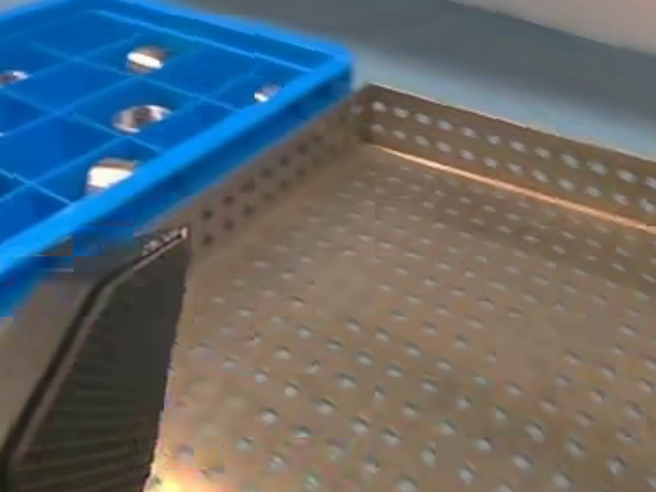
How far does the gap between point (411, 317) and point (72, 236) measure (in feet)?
0.49

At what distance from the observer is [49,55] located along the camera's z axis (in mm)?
521

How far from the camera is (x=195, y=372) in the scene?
12.40 inches

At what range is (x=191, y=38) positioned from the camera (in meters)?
0.49

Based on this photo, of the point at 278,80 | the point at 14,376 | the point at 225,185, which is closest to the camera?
the point at 14,376

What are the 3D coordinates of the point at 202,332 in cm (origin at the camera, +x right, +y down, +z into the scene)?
(-5.4, 3.7, 33.4)

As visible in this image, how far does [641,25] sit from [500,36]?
11.7 centimetres

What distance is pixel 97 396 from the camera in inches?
2.89

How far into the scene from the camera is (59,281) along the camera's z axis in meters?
0.08

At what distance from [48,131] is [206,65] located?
4.46 inches

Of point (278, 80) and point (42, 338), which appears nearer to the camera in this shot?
point (42, 338)

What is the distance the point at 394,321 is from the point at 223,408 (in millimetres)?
86

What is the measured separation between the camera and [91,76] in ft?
1.59

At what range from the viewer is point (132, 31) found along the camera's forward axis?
522mm

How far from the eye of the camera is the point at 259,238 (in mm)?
387

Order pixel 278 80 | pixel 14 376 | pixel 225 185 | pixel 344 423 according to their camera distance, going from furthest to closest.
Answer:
pixel 278 80, pixel 225 185, pixel 344 423, pixel 14 376

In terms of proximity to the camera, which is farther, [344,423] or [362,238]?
[362,238]

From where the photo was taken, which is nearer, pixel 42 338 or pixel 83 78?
pixel 42 338

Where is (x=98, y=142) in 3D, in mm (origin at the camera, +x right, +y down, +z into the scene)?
(-126, -58, 413)

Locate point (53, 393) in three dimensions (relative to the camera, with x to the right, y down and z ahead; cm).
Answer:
(-2.4, 1.3, 6.7)

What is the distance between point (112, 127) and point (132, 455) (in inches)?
15.46

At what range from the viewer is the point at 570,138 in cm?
39.2

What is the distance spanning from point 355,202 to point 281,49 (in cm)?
10.9
